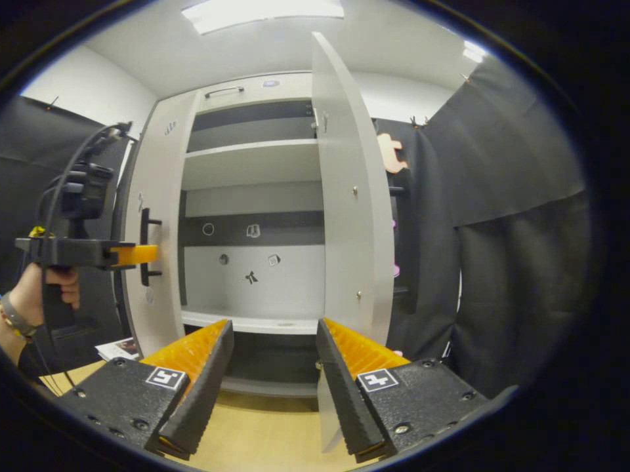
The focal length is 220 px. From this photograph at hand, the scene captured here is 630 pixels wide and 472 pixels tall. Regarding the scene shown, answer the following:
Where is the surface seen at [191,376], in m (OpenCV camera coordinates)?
(-0.051, 0.073, 0.062)

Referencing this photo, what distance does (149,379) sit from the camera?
1.72 inches

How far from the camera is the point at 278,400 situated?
0.47m

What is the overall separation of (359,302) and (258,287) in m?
0.58

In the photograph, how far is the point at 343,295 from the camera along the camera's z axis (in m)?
0.24

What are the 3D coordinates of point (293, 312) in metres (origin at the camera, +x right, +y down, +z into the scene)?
(-0.065, 0.298, 0.679)

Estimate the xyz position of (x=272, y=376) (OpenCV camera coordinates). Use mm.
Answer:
(-117, 542, 555)

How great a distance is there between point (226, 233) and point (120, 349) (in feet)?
2.15

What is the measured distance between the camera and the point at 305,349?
621 mm

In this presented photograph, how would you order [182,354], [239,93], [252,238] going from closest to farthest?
[182,354] → [239,93] → [252,238]

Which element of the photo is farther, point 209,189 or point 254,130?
point 209,189

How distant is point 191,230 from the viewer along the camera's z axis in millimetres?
688

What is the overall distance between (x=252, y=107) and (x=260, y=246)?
0.50 m

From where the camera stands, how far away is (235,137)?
590 millimetres

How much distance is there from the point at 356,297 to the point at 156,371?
0.544ft

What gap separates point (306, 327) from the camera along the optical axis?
0.38 m

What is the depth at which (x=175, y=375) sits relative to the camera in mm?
53

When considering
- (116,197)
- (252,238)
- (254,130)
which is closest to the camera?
(254,130)

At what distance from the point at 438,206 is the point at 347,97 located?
3.370 ft

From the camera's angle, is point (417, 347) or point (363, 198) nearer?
point (363, 198)

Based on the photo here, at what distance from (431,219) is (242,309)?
985mm

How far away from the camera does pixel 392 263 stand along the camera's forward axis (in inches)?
5.50

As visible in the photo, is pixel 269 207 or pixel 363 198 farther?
pixel 269 207
